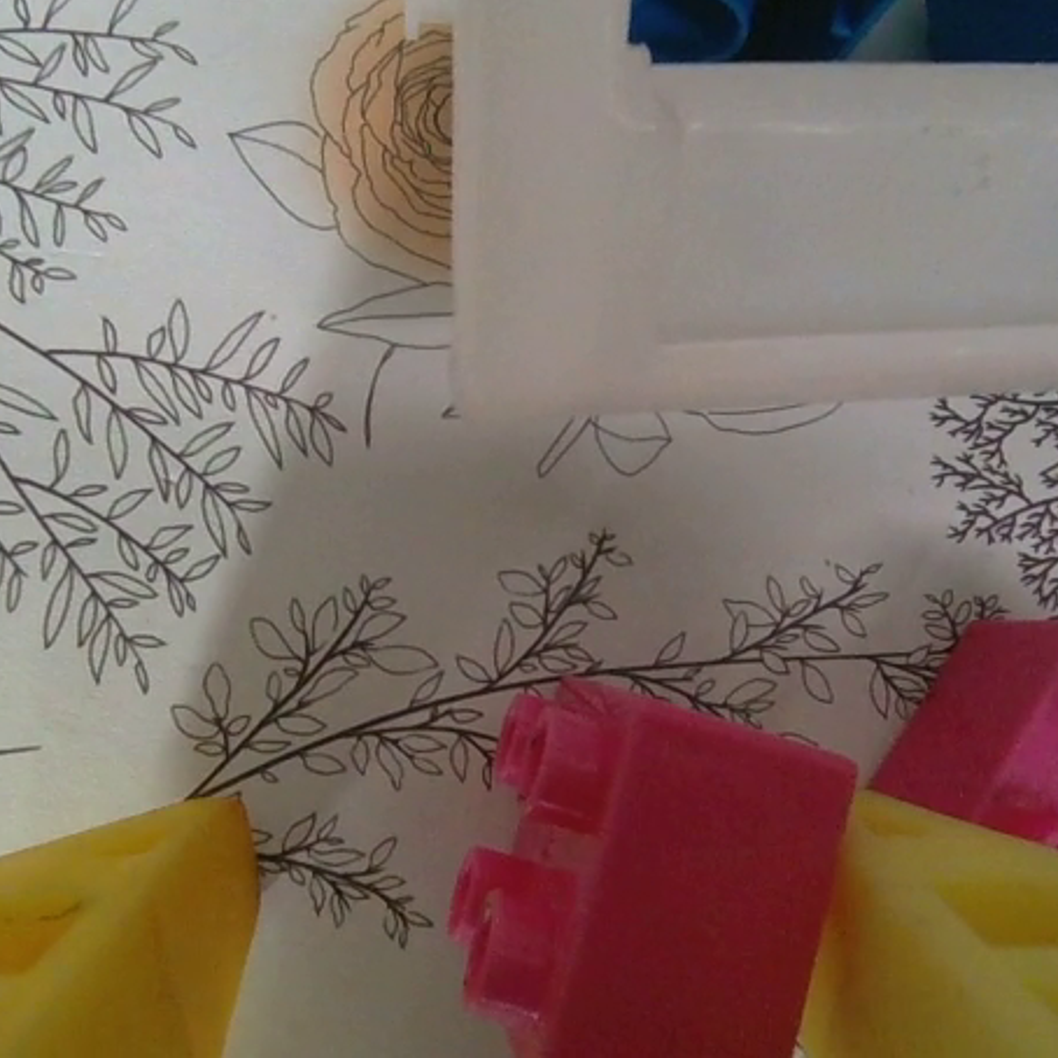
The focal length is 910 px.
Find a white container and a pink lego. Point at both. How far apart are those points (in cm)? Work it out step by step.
White container: pixel (786, 245), depth: about 6.9 cm
Pink lego: pixel (669, 875), depth: about 6.9 cm
Gap in the image plane: about 4.9 cm
Depth gap = 6.9 - 6.9 = 0.0 cm
Distance = sqrt(gap in the image plane^2 + depth gap^2) = sqrt(4.9^2 + 0.0^2) = 4.9 cm
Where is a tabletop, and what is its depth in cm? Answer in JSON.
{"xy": [19, 406], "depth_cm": 9.8}
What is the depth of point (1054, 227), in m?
0.072
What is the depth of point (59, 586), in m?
0.096
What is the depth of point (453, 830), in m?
0.098
